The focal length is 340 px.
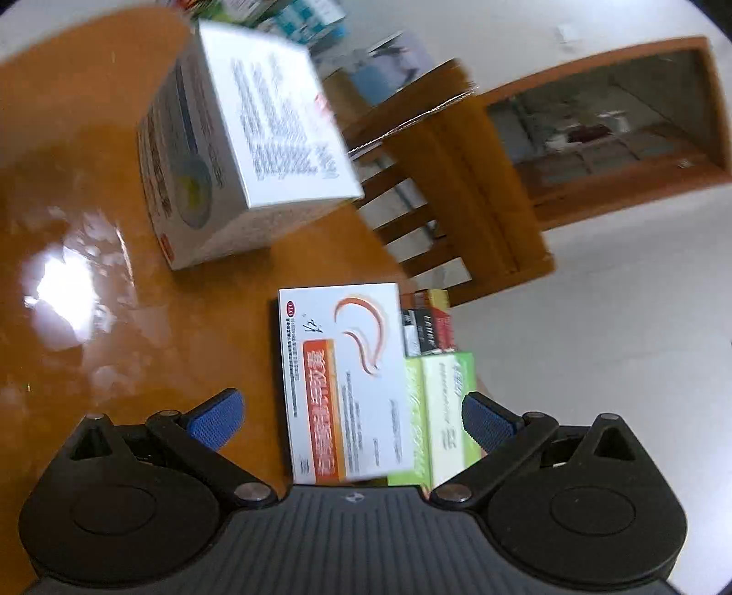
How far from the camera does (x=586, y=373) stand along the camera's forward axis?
104.6 centimetres

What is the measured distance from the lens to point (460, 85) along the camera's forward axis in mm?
356

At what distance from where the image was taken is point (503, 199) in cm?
47.8

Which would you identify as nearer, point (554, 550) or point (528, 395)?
point (554, 550)

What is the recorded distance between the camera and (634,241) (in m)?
1.230

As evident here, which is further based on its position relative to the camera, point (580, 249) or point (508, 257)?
point (580, 249)

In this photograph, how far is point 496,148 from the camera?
42.5cm

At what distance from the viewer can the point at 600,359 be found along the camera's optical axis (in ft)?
3.413

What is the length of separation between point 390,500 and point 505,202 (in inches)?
21.01

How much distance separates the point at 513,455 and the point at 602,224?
1.981 metres

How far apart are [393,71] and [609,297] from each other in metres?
1.382

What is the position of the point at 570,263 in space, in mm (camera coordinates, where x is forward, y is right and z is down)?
(1444, 1092, -266)

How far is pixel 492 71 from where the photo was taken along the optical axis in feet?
4.061

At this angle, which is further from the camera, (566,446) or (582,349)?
(582,349)

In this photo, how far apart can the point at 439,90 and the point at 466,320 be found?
4.638 feet

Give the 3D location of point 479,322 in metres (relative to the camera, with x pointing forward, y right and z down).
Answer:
(1.604, 0.627, 0.026)

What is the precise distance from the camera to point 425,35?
1.220 metres

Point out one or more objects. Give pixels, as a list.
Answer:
- flat white-and-orange box (343, 385)
- green box (446, 412)
- thick white box (243, 137)
